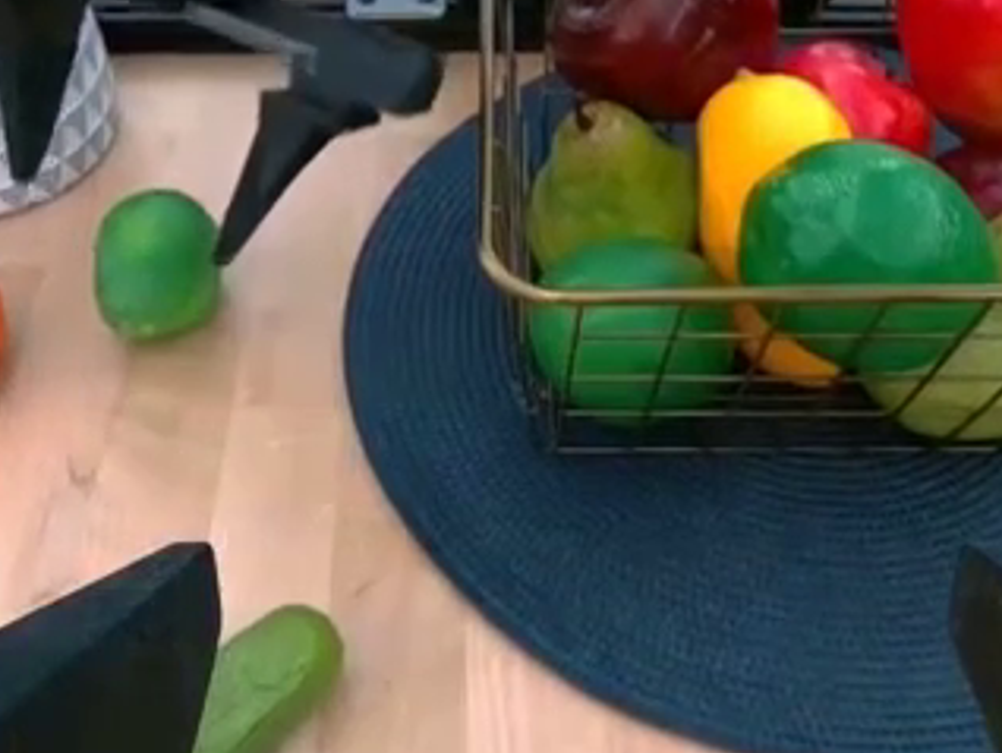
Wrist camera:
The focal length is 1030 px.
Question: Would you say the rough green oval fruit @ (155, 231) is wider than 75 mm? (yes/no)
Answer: no

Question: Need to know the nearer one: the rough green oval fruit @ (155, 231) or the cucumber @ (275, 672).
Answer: cucumber

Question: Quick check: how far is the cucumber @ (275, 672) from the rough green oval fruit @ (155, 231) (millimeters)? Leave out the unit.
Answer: 184

